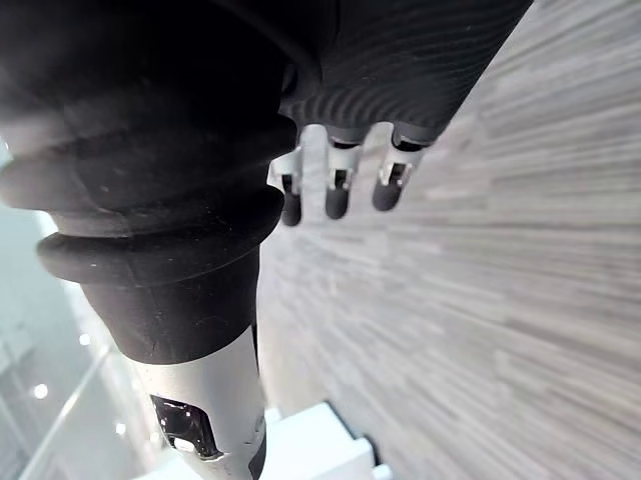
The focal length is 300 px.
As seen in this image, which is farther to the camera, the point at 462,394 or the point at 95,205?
the point at 462,394

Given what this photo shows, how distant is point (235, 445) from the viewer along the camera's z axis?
0.074m

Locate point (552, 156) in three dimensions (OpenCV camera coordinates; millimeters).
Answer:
(469, -185, 579)

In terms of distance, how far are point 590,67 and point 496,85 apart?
0.180 metres

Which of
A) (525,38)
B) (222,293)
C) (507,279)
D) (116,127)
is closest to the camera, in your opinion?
(116,127)

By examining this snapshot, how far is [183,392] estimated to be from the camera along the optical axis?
6.5 centimetres

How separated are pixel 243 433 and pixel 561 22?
30.08 inches

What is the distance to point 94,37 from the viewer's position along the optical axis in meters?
0.035

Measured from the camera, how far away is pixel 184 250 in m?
0.049

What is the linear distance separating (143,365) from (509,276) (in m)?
0.845

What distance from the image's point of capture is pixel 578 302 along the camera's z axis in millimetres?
600

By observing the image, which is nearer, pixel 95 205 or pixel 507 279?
pixel 95 205

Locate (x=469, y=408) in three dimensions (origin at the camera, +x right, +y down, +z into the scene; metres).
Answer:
(0.527, 0.522, 0.997)

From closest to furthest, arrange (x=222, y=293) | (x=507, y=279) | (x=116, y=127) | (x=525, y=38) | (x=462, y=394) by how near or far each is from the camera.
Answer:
(x=116, y=127) → (x=222, y=293) → (x=525, y=38) → (x=507, y=279) → (x=462, y=394)

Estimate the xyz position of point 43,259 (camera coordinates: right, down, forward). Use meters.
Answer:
(-0.046, 0.001, 0.051)

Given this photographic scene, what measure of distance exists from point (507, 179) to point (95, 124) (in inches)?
31.67

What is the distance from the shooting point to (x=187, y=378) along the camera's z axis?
64mm

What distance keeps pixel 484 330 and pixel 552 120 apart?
1.807ft

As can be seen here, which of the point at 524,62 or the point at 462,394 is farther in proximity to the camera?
the point at 462,394

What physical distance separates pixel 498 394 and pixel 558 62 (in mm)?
825

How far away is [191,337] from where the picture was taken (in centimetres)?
6.1

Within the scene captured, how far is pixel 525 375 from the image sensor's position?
758mm

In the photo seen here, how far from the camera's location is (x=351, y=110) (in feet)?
0.243
